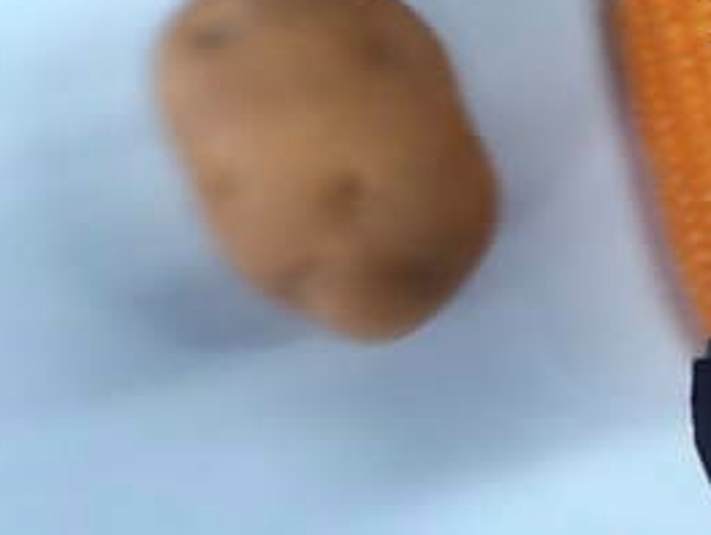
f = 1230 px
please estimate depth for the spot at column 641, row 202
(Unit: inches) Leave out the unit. 12.4
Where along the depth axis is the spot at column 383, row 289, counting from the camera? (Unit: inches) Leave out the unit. 10.5
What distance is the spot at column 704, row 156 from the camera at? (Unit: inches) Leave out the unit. 10.7
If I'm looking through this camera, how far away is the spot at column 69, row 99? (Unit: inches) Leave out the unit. 12.5
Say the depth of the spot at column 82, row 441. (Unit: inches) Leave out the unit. 11.8
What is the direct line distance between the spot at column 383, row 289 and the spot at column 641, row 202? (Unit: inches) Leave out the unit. 3.3
